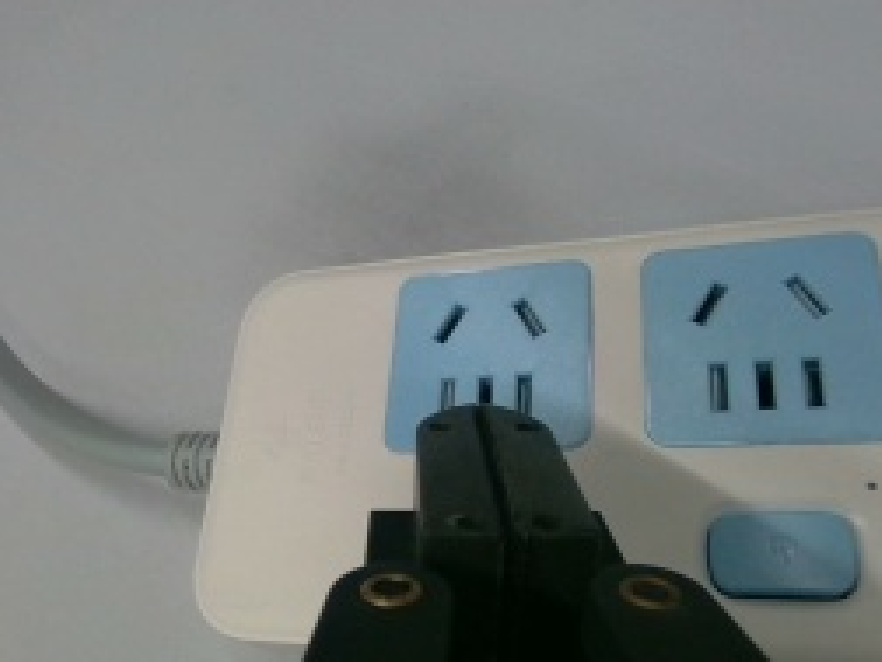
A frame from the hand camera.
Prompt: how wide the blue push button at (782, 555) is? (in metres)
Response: about 0.011m

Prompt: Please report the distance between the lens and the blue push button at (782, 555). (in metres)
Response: about 0.101m

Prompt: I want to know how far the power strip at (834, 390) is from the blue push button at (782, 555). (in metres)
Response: about 0.025m

